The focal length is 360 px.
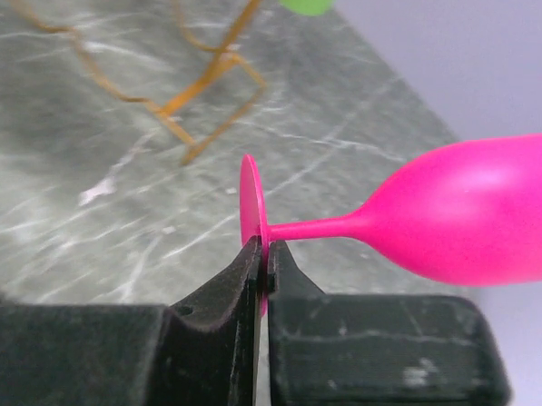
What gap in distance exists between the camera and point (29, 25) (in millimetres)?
395

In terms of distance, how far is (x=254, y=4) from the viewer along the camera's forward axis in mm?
329

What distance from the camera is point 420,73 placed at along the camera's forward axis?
0.730m

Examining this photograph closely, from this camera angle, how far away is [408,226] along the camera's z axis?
167 millimetres

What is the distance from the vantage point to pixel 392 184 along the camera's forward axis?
181 millimetres

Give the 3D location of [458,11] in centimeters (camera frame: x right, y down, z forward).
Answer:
(33.0, -33.8, 61.3)

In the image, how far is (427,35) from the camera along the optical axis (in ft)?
2.196

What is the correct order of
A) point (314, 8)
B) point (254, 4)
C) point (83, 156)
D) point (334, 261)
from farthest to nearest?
1. point (334, 261)
2. point (83, 156)
3. point (314, 8)
4. point (254, 4)

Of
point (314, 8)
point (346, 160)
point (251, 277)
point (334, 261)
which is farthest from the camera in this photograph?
point (346, 160)

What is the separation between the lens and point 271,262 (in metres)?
0.113

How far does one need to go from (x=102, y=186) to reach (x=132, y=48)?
7.41 inches

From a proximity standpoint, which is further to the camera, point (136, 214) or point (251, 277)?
point (136, 214)

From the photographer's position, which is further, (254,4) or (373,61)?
(373,61)

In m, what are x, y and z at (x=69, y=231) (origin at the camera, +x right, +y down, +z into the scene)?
(-0.197, 0.028, 0.353)

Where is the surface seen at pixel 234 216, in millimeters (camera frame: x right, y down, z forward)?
(-45, 17, 448)

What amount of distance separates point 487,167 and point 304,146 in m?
0.389

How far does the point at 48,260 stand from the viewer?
338 mm

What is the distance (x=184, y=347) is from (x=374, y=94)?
70.9cm

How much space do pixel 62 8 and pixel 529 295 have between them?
32.29 inches

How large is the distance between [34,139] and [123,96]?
0.345 feet

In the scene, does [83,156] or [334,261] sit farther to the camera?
[334,261]

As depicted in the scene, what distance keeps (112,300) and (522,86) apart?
76.7 centimetres

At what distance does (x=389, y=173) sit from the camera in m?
0.625
